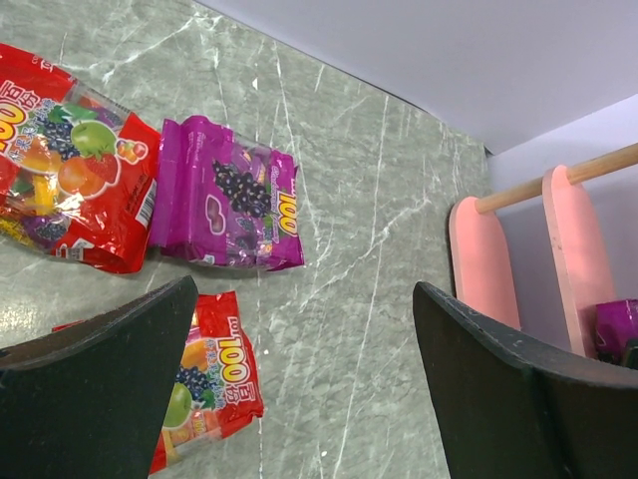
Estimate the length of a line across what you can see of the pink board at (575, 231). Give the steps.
True span ~ 25.6 cm
Edge pixels: (563, 166), (594, 325)
Span in the image = sqrt((594 - 563)**2 + (325 - 166)**2) = 162 px
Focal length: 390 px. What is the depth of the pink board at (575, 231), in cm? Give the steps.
Distance = focal length * true span / span in the image = 390 * 25.6 / 162 = 61.6 cm
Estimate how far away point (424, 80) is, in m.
0.71
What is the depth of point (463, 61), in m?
0.66
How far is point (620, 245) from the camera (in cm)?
71.3
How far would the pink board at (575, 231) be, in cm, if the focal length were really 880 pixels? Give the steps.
Distance = focal length * true span / span in the image = 880 * 25.6 / 162 = 139.1 cm
